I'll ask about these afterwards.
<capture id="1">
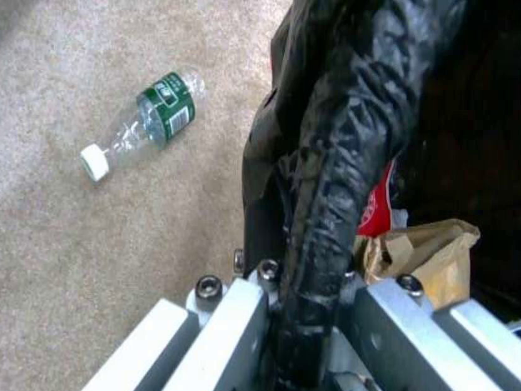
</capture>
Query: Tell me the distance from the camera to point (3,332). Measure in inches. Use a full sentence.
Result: Point (3,332) sits 11.9 inches from the camera.
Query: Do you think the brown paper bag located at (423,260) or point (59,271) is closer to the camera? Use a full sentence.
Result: Looking at the brown paper bag located at (423,260) and point (59,271), what sits nearer the lens is the brown paper bag located at (423,260).
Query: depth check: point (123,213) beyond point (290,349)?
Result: Yep.
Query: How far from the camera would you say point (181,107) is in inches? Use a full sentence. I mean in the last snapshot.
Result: The camera sees point (181,107) at a depth of 16.2 inches.
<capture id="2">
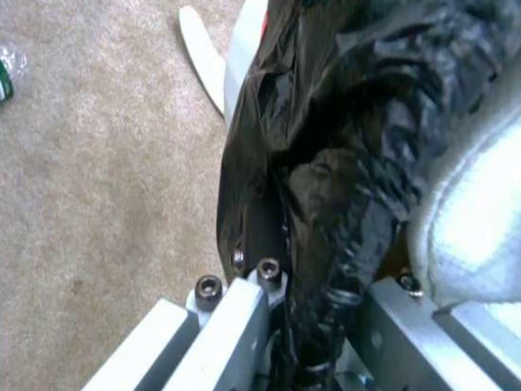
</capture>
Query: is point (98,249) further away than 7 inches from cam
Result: Yep.
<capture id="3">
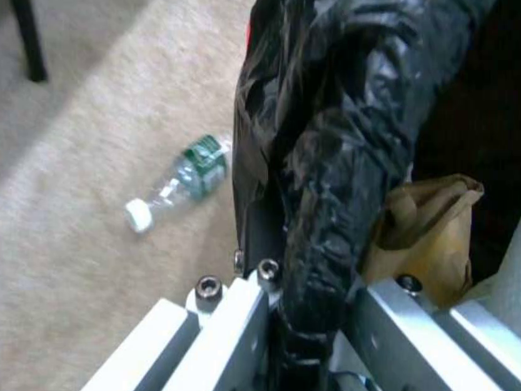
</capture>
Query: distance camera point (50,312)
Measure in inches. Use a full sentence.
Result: The depth of point (50,312) is 13.5 inches.
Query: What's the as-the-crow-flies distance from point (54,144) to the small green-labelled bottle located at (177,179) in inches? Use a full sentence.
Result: In the real scene, point (54,144) and the small green-labelled bottle located at (177,179) are separated by 7.3 inches, point to point.
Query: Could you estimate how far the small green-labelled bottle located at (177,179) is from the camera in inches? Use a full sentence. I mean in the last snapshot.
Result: Looking through the camera, the small green-labelled bottle located at (177,179) is about 17.0 inches away.
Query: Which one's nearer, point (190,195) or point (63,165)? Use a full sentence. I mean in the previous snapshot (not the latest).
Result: Looking at point (190,195) and point (63,165), what sits nearer the lens is point (63,165).
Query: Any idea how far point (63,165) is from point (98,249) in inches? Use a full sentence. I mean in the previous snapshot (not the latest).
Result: The straight-line distance between point (63,165) and point (98,249) is 4.1 inches.
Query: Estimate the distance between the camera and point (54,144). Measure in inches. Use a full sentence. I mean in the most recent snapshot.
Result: Along the camera's viewing axis, point (54,144) is 17.1 inches out.
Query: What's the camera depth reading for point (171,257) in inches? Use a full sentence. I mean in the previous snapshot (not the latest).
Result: The distance between the camera and point (171,257) comes out to 19.6 inches.
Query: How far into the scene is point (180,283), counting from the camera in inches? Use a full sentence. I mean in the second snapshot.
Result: Point (180,283) has a depth from the camera of 19.4 inches.
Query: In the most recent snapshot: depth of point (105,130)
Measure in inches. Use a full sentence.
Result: Along the camera's viewing axis, point (105,130) is 18.7 inches out.
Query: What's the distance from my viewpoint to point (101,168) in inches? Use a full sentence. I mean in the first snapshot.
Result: In camera coordinates, point (101,168) has a depth of 14.3 inches.
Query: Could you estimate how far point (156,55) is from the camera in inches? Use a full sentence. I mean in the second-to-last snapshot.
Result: From where the picture was taken, point (156,55) is about 24.5 inches away.
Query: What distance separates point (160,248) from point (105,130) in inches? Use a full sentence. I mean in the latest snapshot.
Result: The distance separating point (160,248) and point (105,130) is roughly 6.9 inches.
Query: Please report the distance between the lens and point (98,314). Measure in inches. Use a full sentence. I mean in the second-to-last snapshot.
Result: From where the picture was taken, point (98,314) is about 15.8 inches away.
